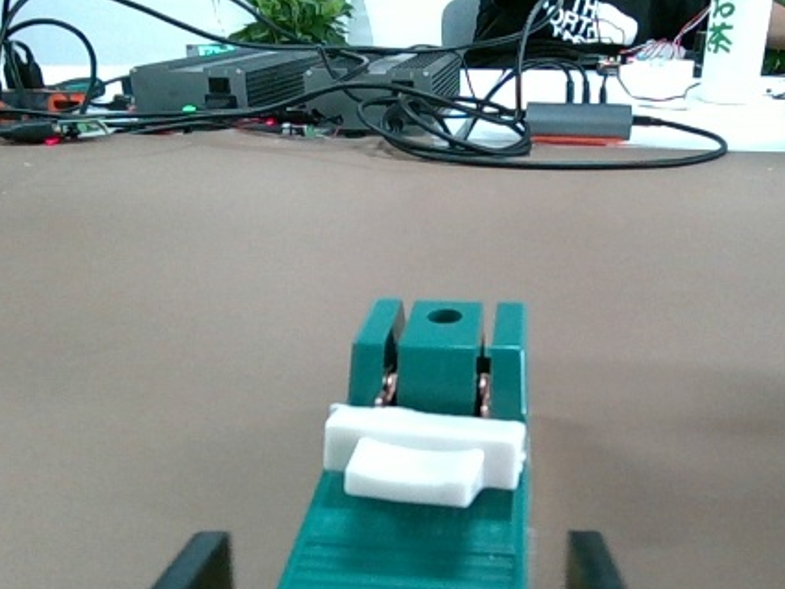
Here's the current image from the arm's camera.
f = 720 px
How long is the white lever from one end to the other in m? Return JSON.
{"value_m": 0.040}
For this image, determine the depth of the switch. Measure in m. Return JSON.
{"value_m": 0.131}
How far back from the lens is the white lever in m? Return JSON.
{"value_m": 0.139}
